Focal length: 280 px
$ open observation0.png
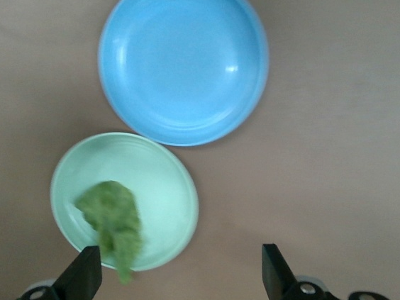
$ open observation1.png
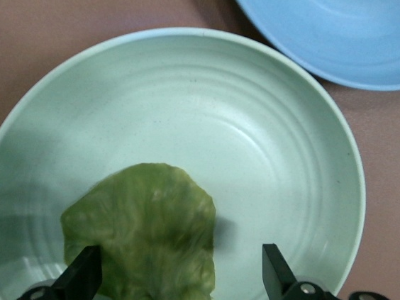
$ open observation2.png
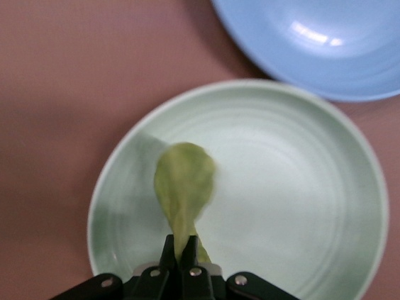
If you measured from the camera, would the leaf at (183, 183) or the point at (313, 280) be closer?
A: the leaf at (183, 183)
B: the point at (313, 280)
A: the leaf at (183, 183)
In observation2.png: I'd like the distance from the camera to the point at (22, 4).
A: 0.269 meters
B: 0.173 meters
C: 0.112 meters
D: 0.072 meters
B: 0.173 meters
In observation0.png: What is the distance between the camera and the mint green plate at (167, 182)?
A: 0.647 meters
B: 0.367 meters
B: 0.367 meters
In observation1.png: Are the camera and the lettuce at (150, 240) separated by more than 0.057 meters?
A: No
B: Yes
B: Yes
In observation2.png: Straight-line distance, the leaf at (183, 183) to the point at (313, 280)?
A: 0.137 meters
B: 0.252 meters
A: 0.137 meters
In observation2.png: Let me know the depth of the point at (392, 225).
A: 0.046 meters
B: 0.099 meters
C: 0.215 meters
C: 0.215 meters
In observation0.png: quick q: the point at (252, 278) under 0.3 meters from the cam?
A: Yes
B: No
B: No
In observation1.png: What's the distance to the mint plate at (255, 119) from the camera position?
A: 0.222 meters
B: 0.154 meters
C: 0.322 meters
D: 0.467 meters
B: 0.154 meters
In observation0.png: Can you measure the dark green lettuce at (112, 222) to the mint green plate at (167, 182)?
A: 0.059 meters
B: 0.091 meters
B: 0.091 meters
